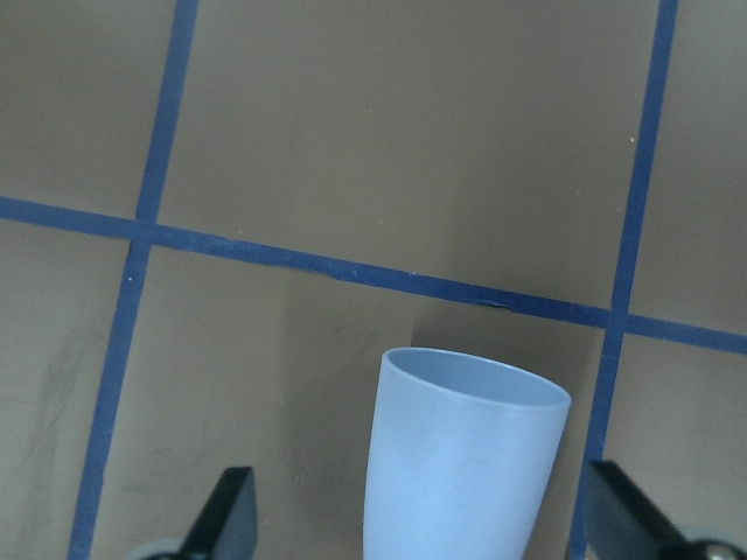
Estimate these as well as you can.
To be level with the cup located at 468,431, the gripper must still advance 4 cm.
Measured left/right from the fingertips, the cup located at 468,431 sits 2 cm to the right.
